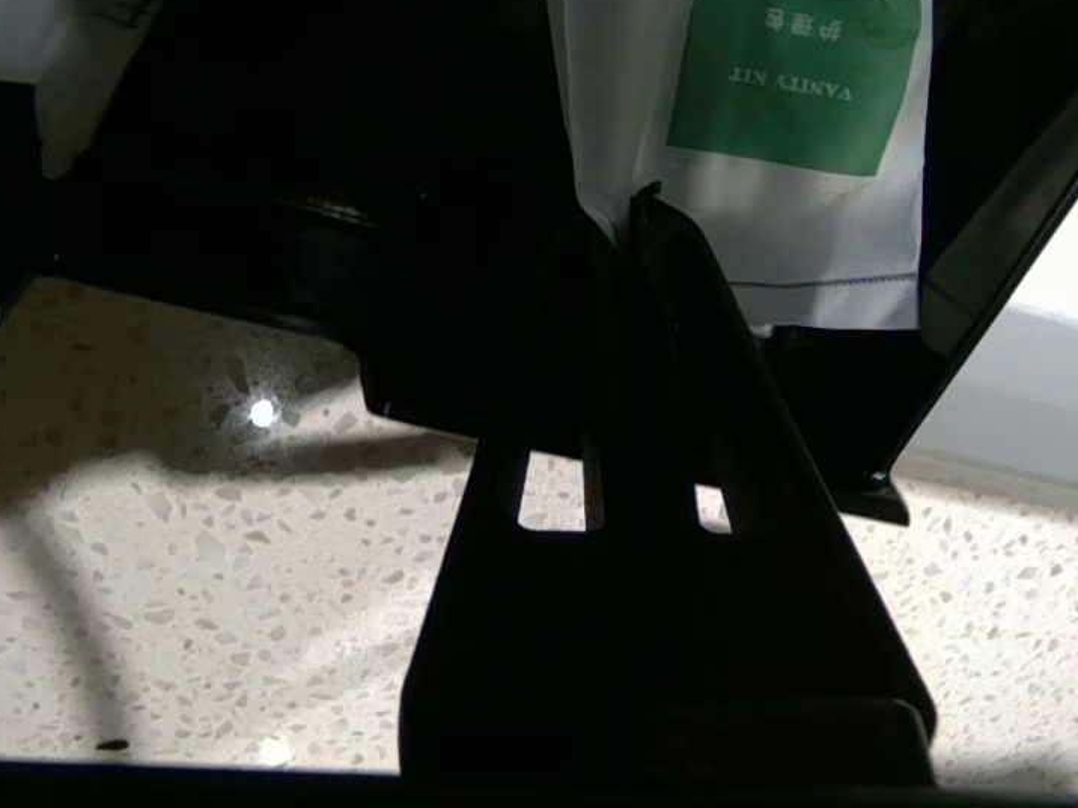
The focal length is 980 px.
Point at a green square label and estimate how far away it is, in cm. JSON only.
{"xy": [761, 88], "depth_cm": 13.4}
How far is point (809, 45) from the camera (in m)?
0.13
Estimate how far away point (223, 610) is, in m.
0.20
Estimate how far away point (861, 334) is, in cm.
15.3
